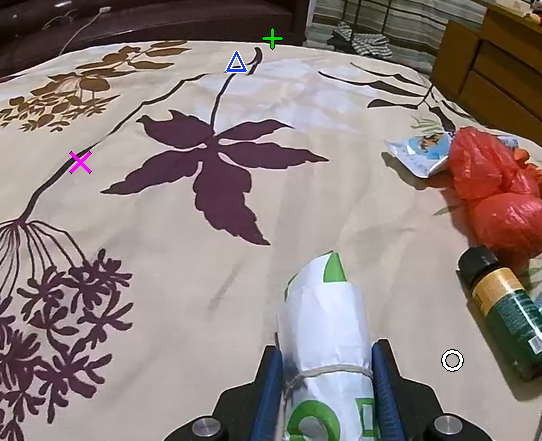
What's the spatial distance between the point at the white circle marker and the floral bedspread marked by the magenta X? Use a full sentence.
A straight line from the point at the white circle marker to the floral bedspread marked by the magenta X would be 23.3 cm long.
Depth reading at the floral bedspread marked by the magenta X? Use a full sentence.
Looking through the camera, the floral bedspread marked by the magenta X is about 21.2 cm away.
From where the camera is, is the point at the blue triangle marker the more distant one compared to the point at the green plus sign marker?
No
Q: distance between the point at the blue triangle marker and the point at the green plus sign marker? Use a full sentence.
Measured in 3D, the distance from the point at the blue triangle marker to the point at the green plus sign marker is 170.7 cm.
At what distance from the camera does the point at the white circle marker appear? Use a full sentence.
The point at the white circle marker appears at a camera distance of 13.1 cm.
